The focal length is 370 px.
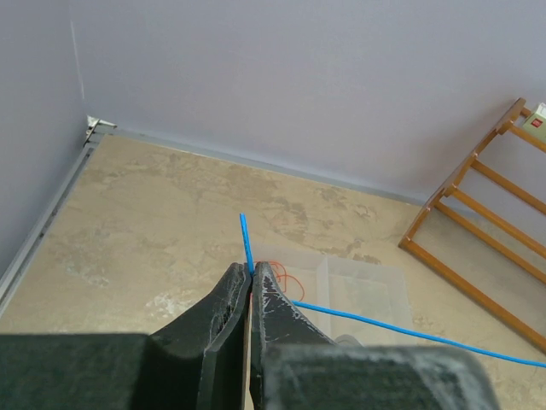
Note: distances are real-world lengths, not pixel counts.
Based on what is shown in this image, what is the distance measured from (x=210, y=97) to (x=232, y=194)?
7.70 inches

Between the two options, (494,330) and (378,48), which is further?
(494,330)

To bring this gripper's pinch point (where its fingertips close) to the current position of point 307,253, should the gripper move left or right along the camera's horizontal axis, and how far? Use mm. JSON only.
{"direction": "right", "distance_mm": 69}

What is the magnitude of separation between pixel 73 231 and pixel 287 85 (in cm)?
45.8

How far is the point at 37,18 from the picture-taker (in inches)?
20.99

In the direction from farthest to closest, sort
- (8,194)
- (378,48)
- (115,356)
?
(378,48)
(8,194)
(115,356)

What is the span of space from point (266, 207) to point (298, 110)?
0.204 m

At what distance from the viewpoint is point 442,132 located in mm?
740

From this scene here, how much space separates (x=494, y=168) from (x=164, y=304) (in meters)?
0.710

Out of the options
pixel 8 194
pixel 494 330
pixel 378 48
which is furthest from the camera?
pixel 494 330

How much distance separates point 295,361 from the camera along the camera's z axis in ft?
0.104

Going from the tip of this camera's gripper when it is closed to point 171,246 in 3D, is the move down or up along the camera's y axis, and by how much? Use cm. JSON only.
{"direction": "down", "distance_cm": 4.6}

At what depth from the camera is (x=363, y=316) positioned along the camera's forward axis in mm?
658

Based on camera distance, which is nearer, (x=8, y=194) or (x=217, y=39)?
(x=8, y=194)

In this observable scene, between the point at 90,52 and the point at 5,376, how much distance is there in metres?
0.776

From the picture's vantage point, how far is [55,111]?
64.5 centimetres

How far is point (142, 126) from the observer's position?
31.25 inches

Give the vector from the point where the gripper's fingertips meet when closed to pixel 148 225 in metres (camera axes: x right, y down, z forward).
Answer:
(-0.215, 0.011, 0.504)

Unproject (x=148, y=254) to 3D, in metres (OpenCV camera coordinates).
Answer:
(-0.212, 0.083, 0.618)

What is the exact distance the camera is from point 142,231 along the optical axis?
0.642 m

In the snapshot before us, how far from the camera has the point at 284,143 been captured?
0.794 meters

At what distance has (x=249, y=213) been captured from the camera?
2.388 feet

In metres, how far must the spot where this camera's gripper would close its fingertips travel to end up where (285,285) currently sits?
0.506

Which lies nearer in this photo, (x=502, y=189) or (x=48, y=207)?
(x=48, y=207)

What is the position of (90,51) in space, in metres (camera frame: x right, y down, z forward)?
(-0.336, -0.282, 0.672)

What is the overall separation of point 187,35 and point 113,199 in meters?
0.320

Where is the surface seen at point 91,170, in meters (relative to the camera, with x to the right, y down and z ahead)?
(-0.347, -0.066, 0.696)
